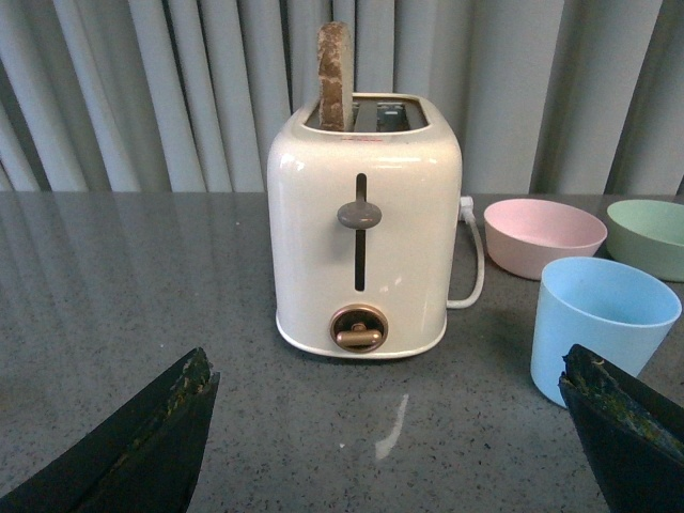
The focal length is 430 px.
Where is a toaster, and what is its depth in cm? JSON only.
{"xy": [364, 198], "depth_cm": 24.6}
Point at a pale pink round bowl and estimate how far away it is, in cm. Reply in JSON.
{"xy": [557, 232], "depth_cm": 47.4}
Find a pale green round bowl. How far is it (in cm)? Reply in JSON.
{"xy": [644, 239], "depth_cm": 40.6}
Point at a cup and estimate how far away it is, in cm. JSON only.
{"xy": [602, 305], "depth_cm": 30.0}
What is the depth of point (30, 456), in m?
0.25
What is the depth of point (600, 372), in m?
0.09
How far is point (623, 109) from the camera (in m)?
0.57
